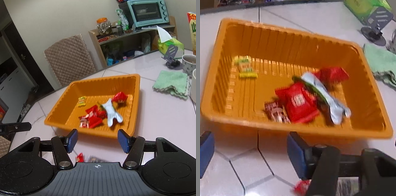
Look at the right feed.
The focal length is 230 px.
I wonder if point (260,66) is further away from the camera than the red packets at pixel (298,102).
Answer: yes
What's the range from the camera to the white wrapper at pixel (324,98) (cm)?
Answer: 37.5 cm
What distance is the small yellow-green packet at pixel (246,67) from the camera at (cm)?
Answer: 38.6 cm
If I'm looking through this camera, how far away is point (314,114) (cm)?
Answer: 35.6 cm
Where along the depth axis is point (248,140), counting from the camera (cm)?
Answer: 31.7 cm
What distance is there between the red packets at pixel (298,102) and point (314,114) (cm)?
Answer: 3.2 cm
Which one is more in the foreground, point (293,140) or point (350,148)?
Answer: point (293,140)
